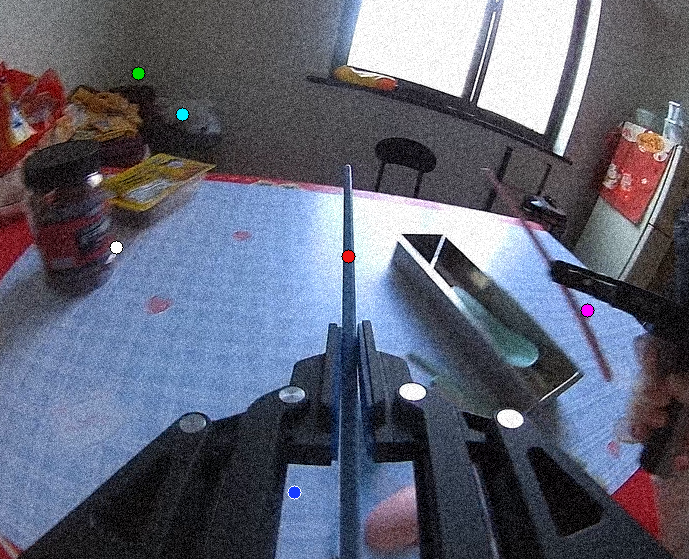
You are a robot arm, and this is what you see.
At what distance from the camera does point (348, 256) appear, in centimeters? 15.9 centimeters
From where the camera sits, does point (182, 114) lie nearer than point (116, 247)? no
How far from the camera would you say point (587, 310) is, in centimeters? 44.1 centimeters
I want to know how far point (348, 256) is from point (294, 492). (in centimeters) 15.8 centimeters
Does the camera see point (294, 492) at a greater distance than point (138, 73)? no
